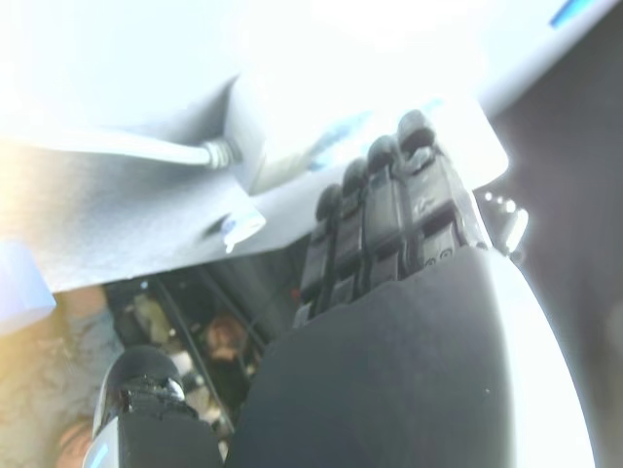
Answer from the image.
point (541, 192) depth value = 0.684 metres
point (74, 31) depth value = 0.079 metres
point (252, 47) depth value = 0.119 metres
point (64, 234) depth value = 0.165 metres
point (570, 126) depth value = 0.615 metres
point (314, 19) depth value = 0.123 metres
